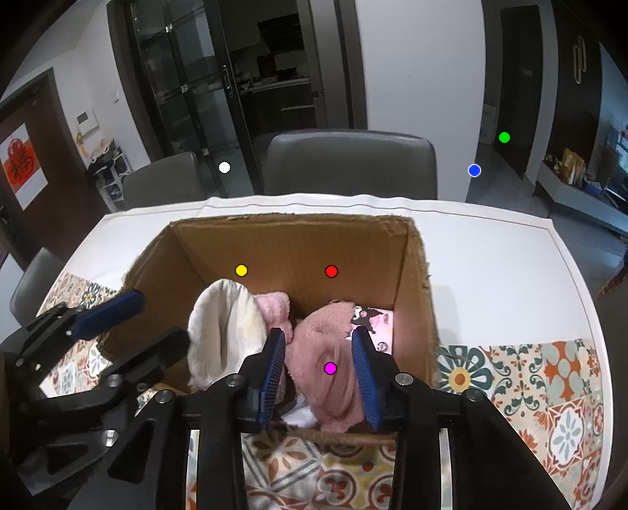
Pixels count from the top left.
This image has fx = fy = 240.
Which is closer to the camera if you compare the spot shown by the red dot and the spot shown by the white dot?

the spot shown by the red dot

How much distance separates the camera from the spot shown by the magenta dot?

17.3 cm

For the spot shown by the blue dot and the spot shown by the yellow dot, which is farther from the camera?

the spot shown by the blue dot

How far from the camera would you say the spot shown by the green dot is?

194.8 cm

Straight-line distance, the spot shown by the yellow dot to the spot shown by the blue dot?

249.4 cm

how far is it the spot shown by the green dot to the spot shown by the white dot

310.9 cm

